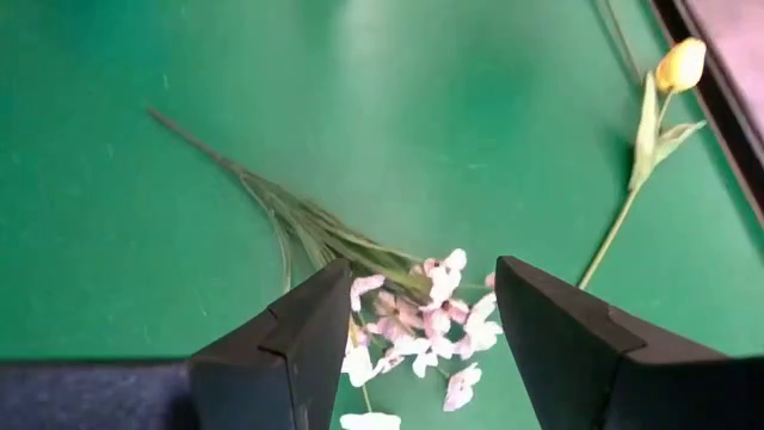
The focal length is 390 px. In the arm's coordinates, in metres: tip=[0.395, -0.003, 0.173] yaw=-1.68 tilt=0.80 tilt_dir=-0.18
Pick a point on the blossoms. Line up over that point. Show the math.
Blossoms: pixel (417, 321)
Spot straight below the gripper: (378, 345)
Gap right in the picture: about 0.025 m
Gap up in the picture: about 0.013 m
Picture right, in the arm's axes = (cos(yaw), sin(yaw)) = (cos(-1.68), sin(-1.68)) = (-0.109, -0.994)
Picture up, in the arm's axes = (-sin(yaw), cos(yaw)) = (0.994, -0.109)
Move = gap right * picture right + gap up * picture up = 0.025 * (-0.109, -0.994) + 0.013 * (0.994, -0.109) = (0.010, -0.026) m
Target = tip + move = (0.395, -0.003) + (0.010, -0.026) = (0.405, -0.029) m
Length of the move = sqrt(0.010^2 + (-0.026)^2) = 0.028 m
Already lined up (within 0.02 m)? 0.028 >= 0.02, so no
